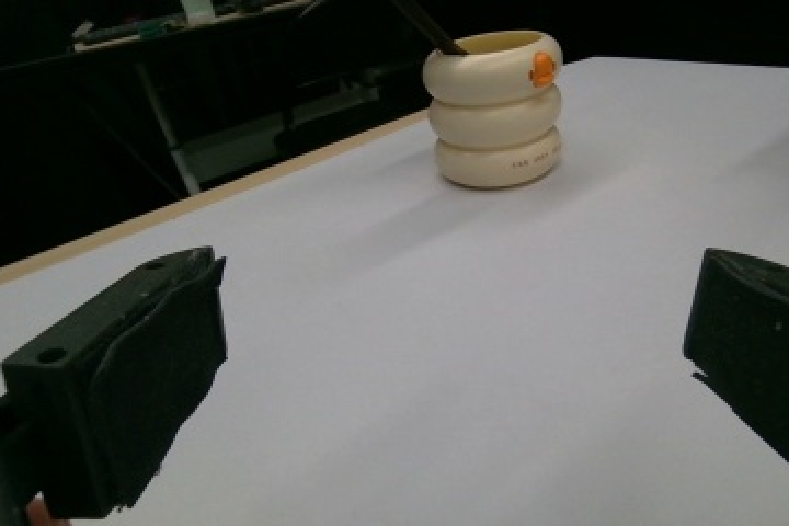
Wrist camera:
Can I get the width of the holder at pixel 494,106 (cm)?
The holder at pixel 494,106: about 9.6cm.
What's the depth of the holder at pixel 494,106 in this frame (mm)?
That's 334mm.
